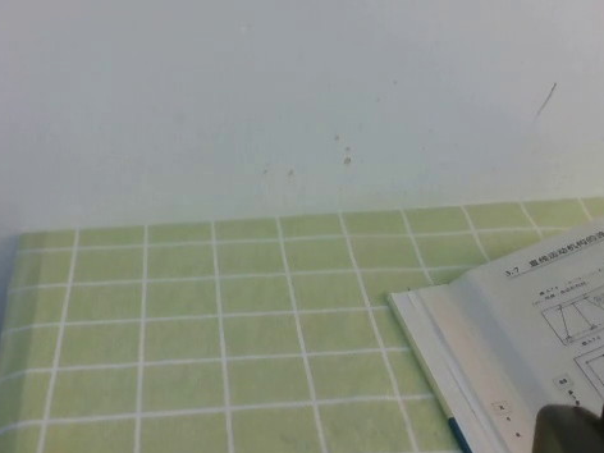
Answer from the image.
Q: camera to pixel column 238, row 103 distance pls
A: I'd estimate 53.9 cm.
Q: depth of pixel column 575, row 13
A: It's 53.9 cm away.
Q: How far from pixel column 4, row 83 is pixel column 548, row 155?
A: Approximately 39.5 cm.
Q: What depth would a depth sensor at the camera report for pixel column 603, row 33?
A: That's 55.1 cm.
